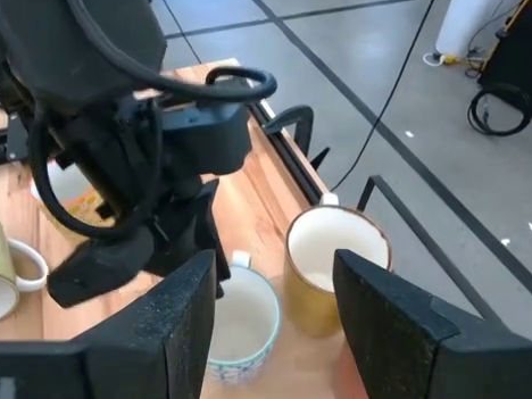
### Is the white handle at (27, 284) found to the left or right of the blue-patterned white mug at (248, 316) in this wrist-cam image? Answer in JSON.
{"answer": "left"}

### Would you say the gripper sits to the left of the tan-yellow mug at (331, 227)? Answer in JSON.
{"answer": true}

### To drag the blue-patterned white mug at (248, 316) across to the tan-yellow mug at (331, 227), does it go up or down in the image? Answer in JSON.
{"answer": "up"}

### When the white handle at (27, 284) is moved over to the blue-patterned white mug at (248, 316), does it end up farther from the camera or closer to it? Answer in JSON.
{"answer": "closer"}

